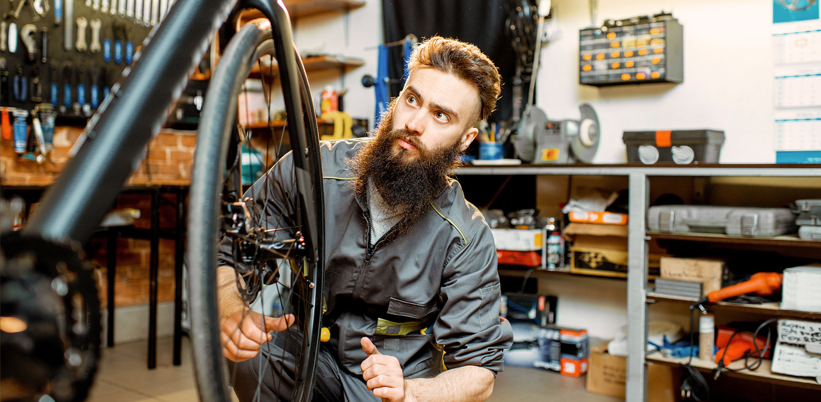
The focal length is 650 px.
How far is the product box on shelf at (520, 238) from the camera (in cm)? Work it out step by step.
Edge pixels: (493, 239), (542, 240)
Real size across the line of sight ≈ 23.0 cm
Apparent size = sqrt((542 - 493)^2 + (240 - 239)^2) = 49 px
Distance from the camera = focal length * real size / apparent size = 650 * 23.0 / 49 = 305.1 cm
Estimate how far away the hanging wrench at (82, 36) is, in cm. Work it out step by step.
Edge pixels: (81, 16), (81, 51)
Real size across the line of sight ≈ 18.3 cm
Apparent size = 51 - 16 = 35 px
Distance from the camera = focal length * real size / apparent size = 650 * 18.3 / 35 = 339.9 cm
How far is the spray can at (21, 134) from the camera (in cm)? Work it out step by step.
Edge pixels: (20, 109), (18, 153)
Real size across the line of sight ≈ 21.3 cm
Apparent size = sqrt((20 - 18)^2 + (153 - 109)^2) = 44 px
Distance from the camera = focal length * real size / apparent size = 650 * 21.3 / 44 = 314.7 cm
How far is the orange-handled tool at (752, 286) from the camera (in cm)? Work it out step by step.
Edge pixels: (707, 294), (781, 284)
Real size across the line of sight ≈ 27.2 cm
Apparent size = sqrt((781 - 707)^2 + (294 - 284)^2) = 75 px
Distance from the camera = focal length * real size / apparent size = 650 * 27.2 / 75 = 235.7 cm
